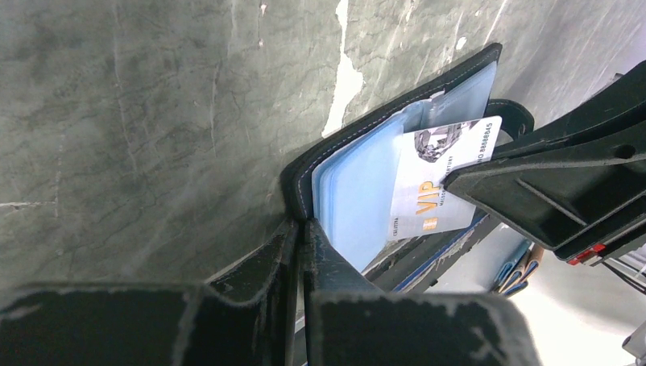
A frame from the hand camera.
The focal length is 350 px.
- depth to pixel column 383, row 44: 13 cm
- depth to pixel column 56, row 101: 7 cm
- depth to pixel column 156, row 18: 8 cm
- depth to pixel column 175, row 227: 11 cm
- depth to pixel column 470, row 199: 19 cm
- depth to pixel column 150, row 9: 8 cm
